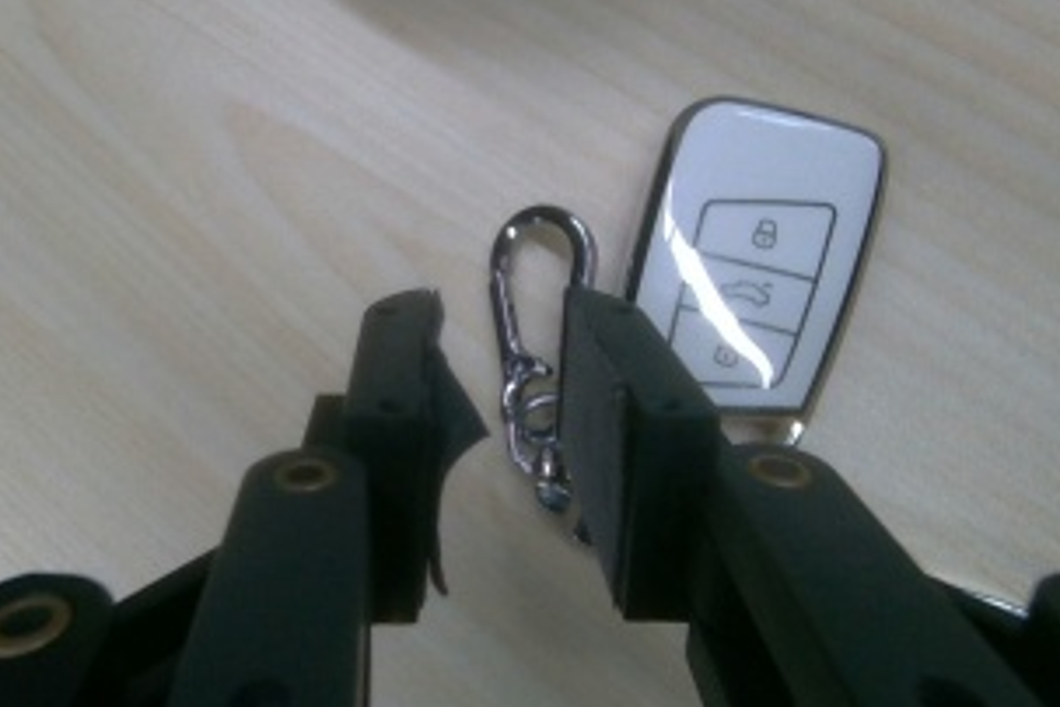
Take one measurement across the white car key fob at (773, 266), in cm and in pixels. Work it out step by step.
Actual span ~ 4.2 cm
Opposite edges: (641, 228), (856, 290)
Span in pixels = sqrt((856 - 641)**2 + (290 - 228)**2) = 224 px
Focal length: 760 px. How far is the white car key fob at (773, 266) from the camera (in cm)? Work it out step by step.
Depth = focal length * actual span / span in pixels = 760 * 4.2 / 224 = 14.2 cm
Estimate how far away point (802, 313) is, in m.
0.144
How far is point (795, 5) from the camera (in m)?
0.162
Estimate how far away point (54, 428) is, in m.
0.170
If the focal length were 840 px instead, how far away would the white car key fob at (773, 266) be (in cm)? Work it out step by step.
Depth = focal length * actual span / span in pixels = 840 * 4.2 / 224 = 15.8 cm
